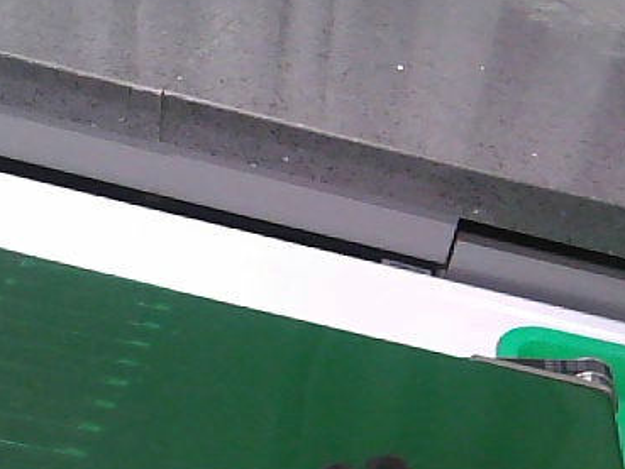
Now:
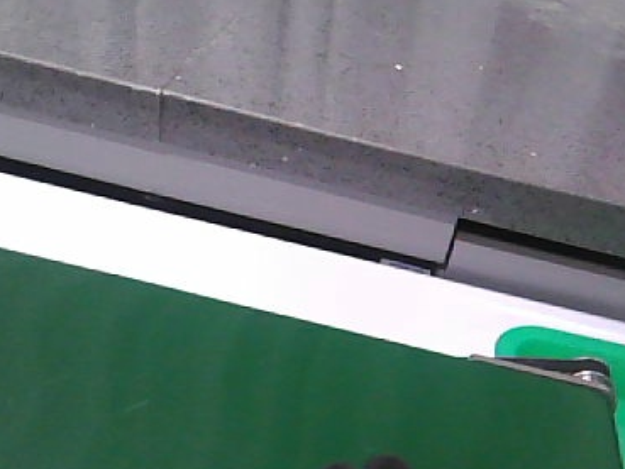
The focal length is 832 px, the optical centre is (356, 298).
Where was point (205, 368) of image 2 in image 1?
[205, 368]
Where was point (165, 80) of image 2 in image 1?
[166, 81]
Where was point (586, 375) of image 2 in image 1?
[588, 375]
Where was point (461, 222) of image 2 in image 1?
[462, 223]
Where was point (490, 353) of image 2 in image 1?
[491, 353]
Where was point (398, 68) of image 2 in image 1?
[400, 69]
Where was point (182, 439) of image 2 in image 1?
[182, 439]
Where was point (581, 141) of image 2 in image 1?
[583, 141]
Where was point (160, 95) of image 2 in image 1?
[161, 96]
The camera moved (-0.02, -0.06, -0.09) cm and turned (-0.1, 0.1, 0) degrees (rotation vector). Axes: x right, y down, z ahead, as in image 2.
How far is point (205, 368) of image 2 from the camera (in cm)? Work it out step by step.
Match in image 1: (205, 368)
Lens distortion: small
Without the rotation = (205, 368) rotated by (0.1, -0.1, 0) degrees = (204, 367)
Disparity in x = 204 - 205 = -1 px, too small to triangulate
Depth by eye ~ 38.8 cm
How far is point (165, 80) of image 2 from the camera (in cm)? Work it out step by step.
Match in image 1: (166, 81)
Lens distortion: small
Without the rotation = (166, 81) rotated by (0.1, -0.1, 0) degrees = (164, 79)
Disparity in x = 164 - 165 = -1 px, too small to triangulate
Depth by eye ~ 57.6 cm
